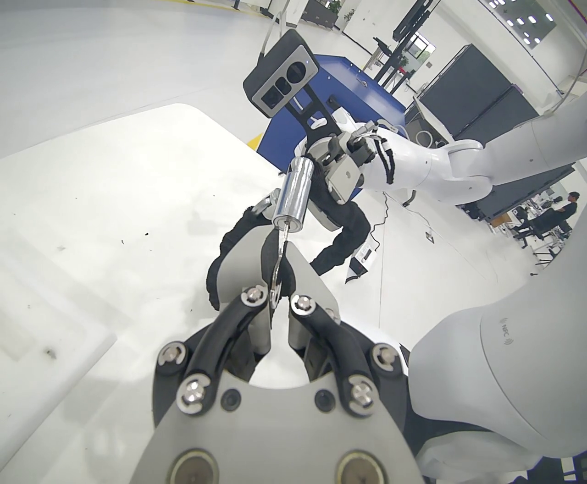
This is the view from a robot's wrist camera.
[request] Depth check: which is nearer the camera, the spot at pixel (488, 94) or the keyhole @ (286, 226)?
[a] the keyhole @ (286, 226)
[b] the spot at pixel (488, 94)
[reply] a
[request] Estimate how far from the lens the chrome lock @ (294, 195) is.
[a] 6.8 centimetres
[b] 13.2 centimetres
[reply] b
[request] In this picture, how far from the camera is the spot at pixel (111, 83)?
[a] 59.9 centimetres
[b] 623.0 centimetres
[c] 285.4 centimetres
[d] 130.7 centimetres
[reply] d
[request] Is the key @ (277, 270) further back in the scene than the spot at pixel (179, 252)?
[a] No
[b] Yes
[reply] a
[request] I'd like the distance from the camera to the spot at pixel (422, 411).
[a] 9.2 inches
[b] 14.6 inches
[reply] b
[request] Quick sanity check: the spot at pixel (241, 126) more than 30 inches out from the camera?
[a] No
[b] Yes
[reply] b
